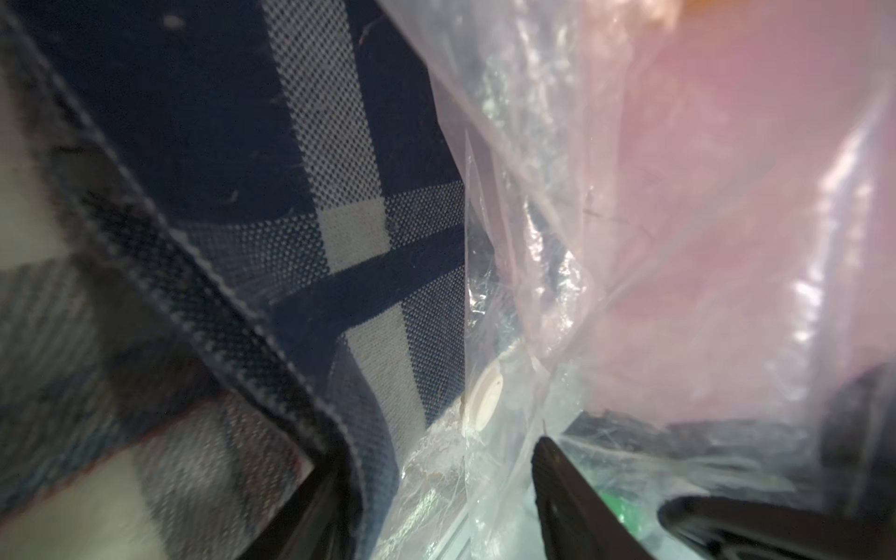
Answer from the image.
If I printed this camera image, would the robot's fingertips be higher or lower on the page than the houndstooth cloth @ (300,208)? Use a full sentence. The robot's fingertips are lower in the camera image.
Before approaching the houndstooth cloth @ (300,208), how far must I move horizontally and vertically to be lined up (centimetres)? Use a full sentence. Depth aside, aligning with the houndstooth cloth needs a move of 4.8 cm to the left and 5.9 cm up.
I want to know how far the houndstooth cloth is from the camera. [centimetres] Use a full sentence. Looking through the camera, the houndstooth cloth is about 10.4 cm away.
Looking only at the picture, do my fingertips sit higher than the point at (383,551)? Yes.
